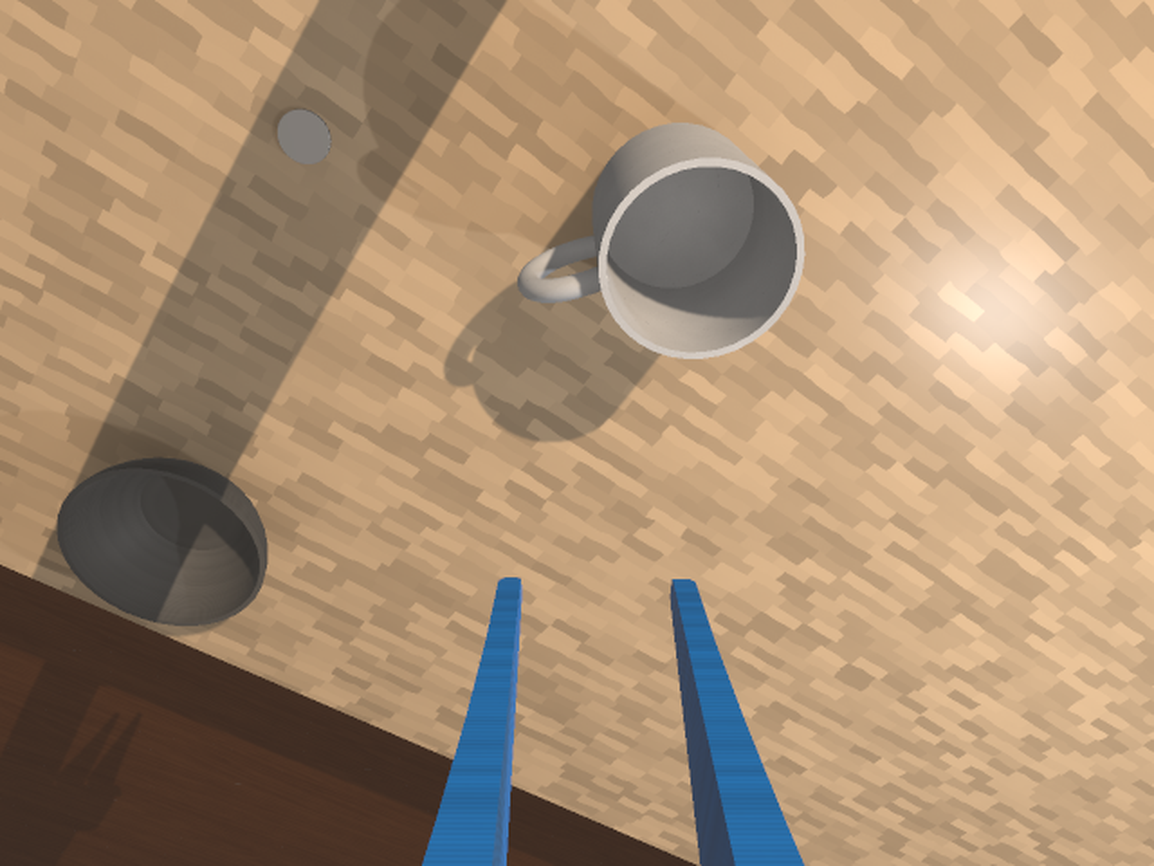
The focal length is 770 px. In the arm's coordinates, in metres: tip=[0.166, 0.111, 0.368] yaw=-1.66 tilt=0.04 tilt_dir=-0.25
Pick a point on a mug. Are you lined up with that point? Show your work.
Mug: pixel (682, 246)
Where the gripper would land: (574, 180)
Error right in the image ≈ 0.053 m
Error up in the image ≈ -0.029 m
Image right, in the arm's axes = (cos(yaw), sin(yaw)) = (cos(-1.66), sin(-1.66)) = (-0.089, -0.996)
Image up, in the arm's axes = (-sin(yaw), cos(yaw)) = (0.996, -0.089)
Move = error right × image right + error up × image up = 0.053 × (-0.089, -0.996) + (-0.029) × (0.996, -0.089) = (-0.034, -0.050) m
Goal = tip + move = (0.166, 0.111) + (-0.034, -0.050) = (0.132, 0.061) m
Distance to move = √((-0.034)² + (-0.050)²) = 0.060 m
Lined up (within 0.02 m)? 0.060 ≥ 0.02, so no
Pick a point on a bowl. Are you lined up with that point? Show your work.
Bowl: pixel (164, 542)
Where the gripper would land: (574, 180)
Error right in the image ≈ -0.242 m
Error up in the image ≈ -0.211 m
Image right, in the arm's axes = (cos(yaw), sin(yaw)) = (cos(-1.66), sin(-1.66)) = (-0.089, -0.996)
Image up, in the arm's axes = (-sin(yaw), cos(yaw)) = (0.996, -0.089)
Move = error right × image right + error up × image up = -0.242 × (-0.089, -0.996) + (-0.211) × (0.996, -0.089) = (-0.189, 0.260) m
Goal = tip + move = (0.166, 0.111) + (-0.189, 0.260) = (-0.023, 0.371) m
Distance to move = √((-0.189)² + 0.260²) = 0.321 m
Lined up (within 0.02 m)? 0.321 ≥ 0.02, so no
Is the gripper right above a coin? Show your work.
Coin: pixel (303, 136)
Where the gripper would land: (574, 180)
Error right in the image ≈ -0.124 m
Error up in the image ≈ 0.018 m
Image right, in the arm's axes = (cos(yaw), sin(yaw)) = (cos(-1.66), sin(-1.66)) = (-0.089, -0.996)
Image up, in the arm's axes = (-sin(yaw), cos(yaw)) = (0.996, -0.089)
Move = error right × image right + error up × image up = -0.124 × (-0.089, -0.996) + 0.018 × (0.996, -0.089) = (0.029, 0.122) m
Goal = tip + move = (0.166, 0.111) + (0.029, 0.122) = (0.195, 0.233) m
Distance to move = √(0.029² + 0.122²) = 0.125 m
Lined up (within 0.02 m)? 0.125 ≥ 0.02, so no
